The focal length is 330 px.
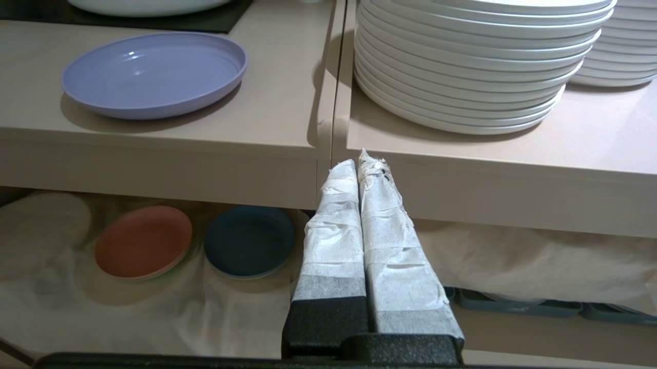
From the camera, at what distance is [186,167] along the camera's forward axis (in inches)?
13.15

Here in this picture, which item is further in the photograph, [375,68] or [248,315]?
[248,315]

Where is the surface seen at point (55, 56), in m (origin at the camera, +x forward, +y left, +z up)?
(0.416, 0.352, 0.165)

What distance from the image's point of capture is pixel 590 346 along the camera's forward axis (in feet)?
2.36

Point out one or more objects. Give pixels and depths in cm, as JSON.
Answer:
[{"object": "dark blue plate", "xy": [250, 241], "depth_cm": 71.9}, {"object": "salmon-pink plate", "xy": [143, 241], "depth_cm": 72.1}]

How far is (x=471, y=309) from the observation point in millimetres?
734

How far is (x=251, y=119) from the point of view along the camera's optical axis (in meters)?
0.34

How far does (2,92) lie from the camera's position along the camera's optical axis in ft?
1.15

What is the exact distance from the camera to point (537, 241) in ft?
1.88

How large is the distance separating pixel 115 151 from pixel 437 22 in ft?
1.04

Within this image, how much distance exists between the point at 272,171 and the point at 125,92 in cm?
19.4

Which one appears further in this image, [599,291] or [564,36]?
[599,291]

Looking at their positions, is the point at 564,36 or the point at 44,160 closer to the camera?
the point at 564,36

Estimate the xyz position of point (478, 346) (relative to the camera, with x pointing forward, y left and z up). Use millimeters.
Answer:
(706, -315, -344)

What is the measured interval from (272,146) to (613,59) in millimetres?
375

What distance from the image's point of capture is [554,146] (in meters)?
0.31

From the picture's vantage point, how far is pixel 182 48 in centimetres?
44.3

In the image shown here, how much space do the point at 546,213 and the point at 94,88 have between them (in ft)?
1.64
